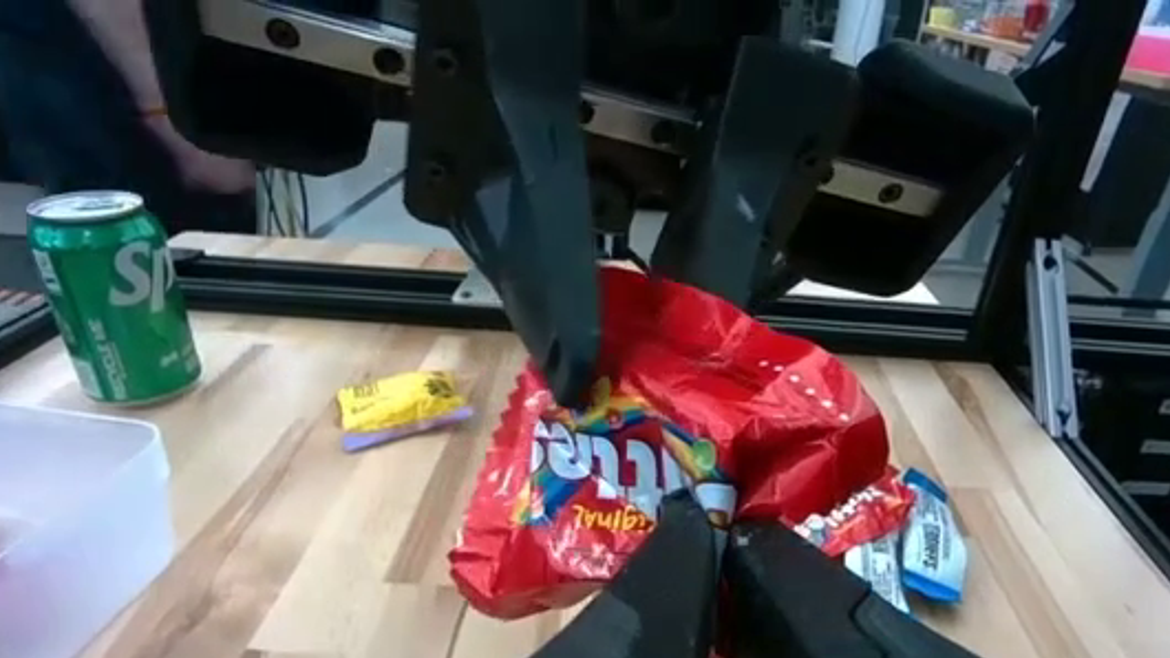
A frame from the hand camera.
[INFO] the green can size along longest axis (millimetres): 126
